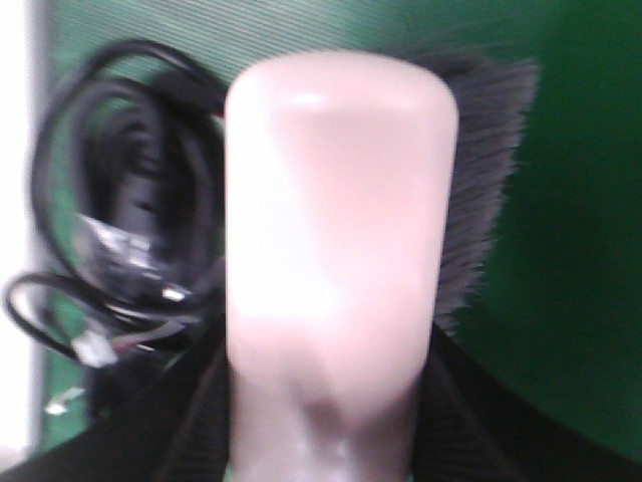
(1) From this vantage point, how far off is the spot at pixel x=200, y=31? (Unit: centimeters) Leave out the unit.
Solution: 12.6
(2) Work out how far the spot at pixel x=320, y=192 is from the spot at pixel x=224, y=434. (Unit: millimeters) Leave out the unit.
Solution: 60
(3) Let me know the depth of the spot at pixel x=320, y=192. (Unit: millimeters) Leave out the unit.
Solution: 82
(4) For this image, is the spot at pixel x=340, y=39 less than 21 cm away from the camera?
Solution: yes
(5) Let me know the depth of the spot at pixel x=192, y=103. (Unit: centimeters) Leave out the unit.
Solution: 13.4
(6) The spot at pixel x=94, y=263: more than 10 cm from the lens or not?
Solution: yes
